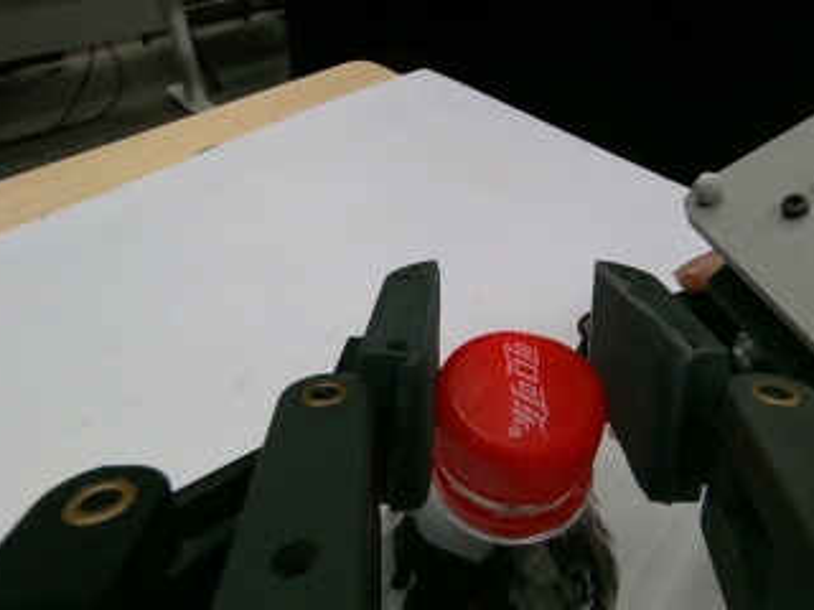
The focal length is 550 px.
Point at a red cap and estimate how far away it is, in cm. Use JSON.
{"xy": [517, 415], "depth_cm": 9.0}
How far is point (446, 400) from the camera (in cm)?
9.3
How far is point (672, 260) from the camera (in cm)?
42.5
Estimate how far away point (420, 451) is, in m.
0.085
